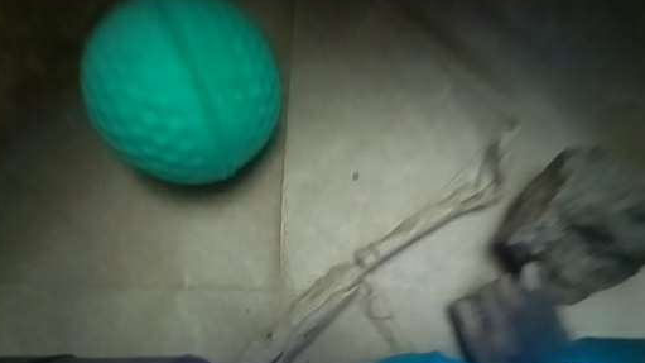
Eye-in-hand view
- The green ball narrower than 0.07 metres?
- yep
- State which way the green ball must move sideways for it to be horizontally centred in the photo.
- right
